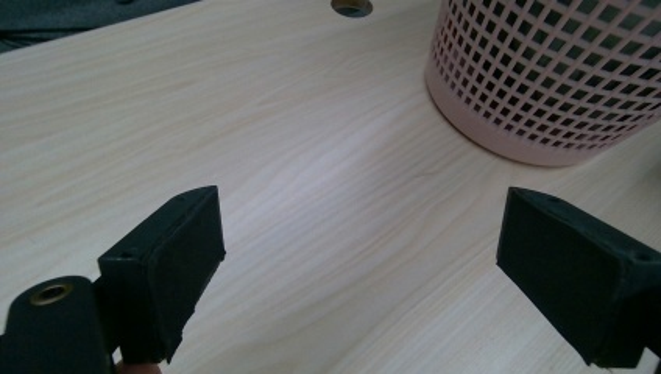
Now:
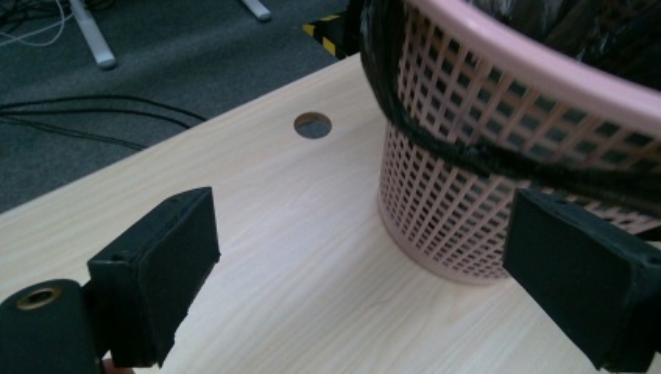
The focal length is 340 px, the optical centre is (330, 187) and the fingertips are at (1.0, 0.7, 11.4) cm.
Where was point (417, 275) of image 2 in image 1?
[468, 151]
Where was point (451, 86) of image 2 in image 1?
out of view
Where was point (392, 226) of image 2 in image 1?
[442, 100]
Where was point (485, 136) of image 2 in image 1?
out of view
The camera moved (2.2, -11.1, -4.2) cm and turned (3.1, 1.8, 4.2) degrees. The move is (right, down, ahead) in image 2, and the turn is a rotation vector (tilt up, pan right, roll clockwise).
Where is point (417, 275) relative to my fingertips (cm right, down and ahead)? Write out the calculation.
Match in image 1: (468, 151)
Lens distortion: small
Without the rotation = (468, 151) rotated by (-3.1, -1.8, -4.2) degrees = (453, 160)
Shift in y = 160 - 275 = -115 px
Pixels from centre = 160 - 187 = -27 px
Depth = (focal length * move down - pixels from centre * move ahead) / shift = (340 * (-11.1) - (-27) * (-4.2)) / (-115) = (-3774 - 113.4) / (-115) = -3887.4 / (-115) = 33.8 cm
Right of the camera = (x - centre x) * depth / focal length = (417 - 330) * 33.8 / 340 = 8.6 cm
Down from the camera = (y - centre y) * depth / focal length = (275 - 187) * 33.8 / 340 = 8.7 cm
Offset = (right, down, depth) - fingertips = (8.6, 8.7, 33.8) - (1.0, 0.7, 11.4) = (7.6, 8.0, 22.4) cm
Between the fingers? no
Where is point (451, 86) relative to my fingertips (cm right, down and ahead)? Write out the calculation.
Match in image 1: out of view, so can't triangulate
Depth ~ 16.4 cm
Right of the camera = (x - centre x) * depth / focal length = (451 - 330) * 16.4 / 340 = 5.8 cm
Down from the camera = (y - centre y) * depth / focal length = (86 - 187) * 16.4 / 340 = -4.9 cm
Offset = (right, down, depth) - fingertips = (5.8, -4.9, 16.4) - (1.0, 0.7, 11.4) = (4.8, -5.6, 5.0) cm
Between the fingers? no
